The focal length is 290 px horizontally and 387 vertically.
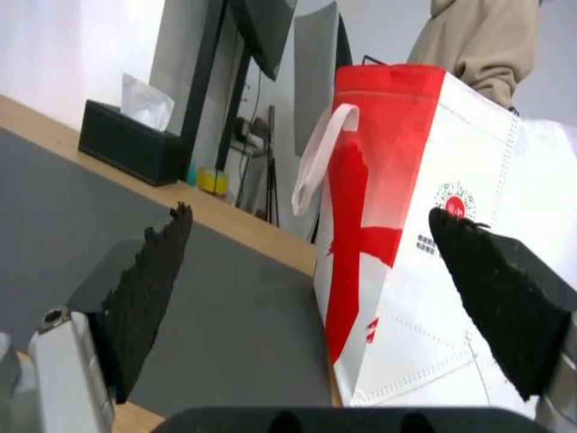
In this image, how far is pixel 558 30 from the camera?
261.3 centimetres

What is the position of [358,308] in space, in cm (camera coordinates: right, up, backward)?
(7.7, -7.8, -32.2)

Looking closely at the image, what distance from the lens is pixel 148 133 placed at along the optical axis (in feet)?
2.27

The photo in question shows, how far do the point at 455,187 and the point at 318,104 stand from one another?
5.342 ft

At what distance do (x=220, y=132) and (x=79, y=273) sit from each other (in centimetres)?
121.1

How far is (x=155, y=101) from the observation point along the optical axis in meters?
0.73

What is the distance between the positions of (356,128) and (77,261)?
0.35 metres

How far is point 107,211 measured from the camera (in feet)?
1.53

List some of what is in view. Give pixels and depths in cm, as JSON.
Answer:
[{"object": "red-and-white bag", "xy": [421, 242], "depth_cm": 29.9}, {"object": "tissue box", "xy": [128, 148], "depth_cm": 70.2}]

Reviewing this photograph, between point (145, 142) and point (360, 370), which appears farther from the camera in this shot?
point (145, 142)

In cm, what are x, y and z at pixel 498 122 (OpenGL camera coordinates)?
(21.1, 6.9, -29.1)

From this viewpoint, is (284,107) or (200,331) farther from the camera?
(284,107)

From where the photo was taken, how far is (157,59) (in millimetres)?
859

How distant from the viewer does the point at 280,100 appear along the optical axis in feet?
9.53

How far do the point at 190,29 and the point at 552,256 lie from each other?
1028 mm

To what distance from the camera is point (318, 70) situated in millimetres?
1762

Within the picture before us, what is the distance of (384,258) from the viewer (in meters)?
0.31

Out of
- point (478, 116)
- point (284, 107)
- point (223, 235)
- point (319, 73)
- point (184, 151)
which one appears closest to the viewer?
point (478, 116)
